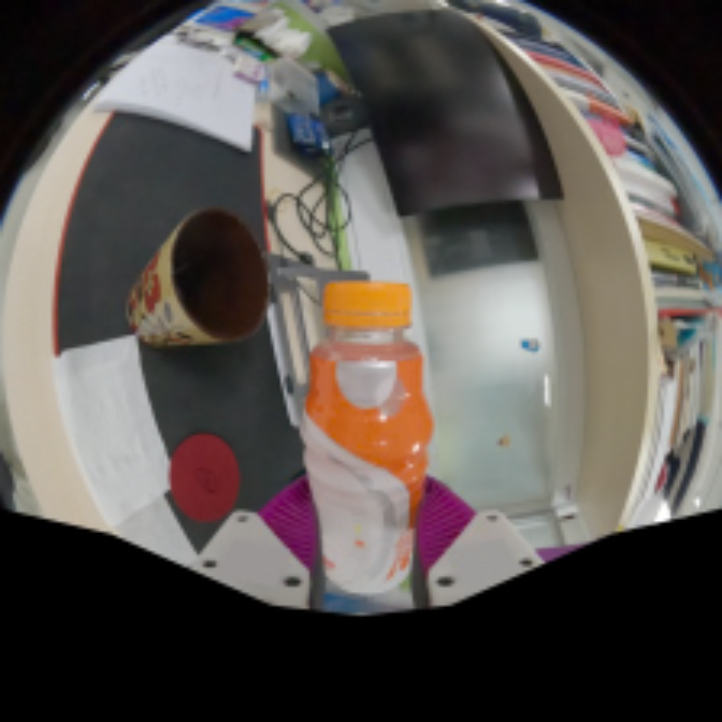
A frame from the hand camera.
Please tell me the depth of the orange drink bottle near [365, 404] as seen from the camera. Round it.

4 in.

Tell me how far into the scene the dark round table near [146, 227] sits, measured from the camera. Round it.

7 in.

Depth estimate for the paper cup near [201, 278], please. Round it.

8 in.

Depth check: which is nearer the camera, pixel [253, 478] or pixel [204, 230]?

Pixel [204, 230].

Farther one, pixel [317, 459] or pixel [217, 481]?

Pixel [217, 481].

